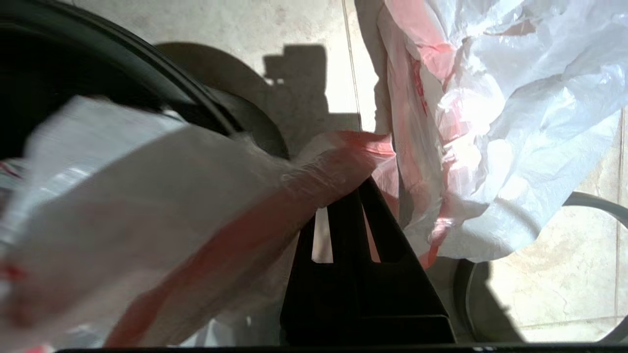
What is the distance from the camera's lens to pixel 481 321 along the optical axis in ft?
1.409

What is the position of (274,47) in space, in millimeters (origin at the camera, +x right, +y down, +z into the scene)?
(-44, -143, 345)

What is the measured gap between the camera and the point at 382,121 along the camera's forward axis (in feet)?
1.203

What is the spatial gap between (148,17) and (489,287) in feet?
1.735

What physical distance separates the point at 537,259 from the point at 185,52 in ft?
1.640

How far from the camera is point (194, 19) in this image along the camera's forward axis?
341mm

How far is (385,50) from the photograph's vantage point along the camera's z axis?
34.0 cm

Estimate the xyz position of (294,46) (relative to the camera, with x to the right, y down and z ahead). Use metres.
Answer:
(-0.022, -0.144, 0.344)

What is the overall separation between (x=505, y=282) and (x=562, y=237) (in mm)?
91

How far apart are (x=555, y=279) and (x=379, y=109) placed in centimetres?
32.5

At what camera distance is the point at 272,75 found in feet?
1.158

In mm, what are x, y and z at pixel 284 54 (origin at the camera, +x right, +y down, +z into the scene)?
(-33, -136, 347)

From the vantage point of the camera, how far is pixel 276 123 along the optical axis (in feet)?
1.206

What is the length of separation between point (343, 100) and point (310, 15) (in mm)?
95

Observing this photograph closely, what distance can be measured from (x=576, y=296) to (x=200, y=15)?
58.1 centimetres

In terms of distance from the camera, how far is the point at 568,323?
425 millimetres

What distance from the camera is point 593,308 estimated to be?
0.418 m

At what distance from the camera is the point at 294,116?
365 millimetres
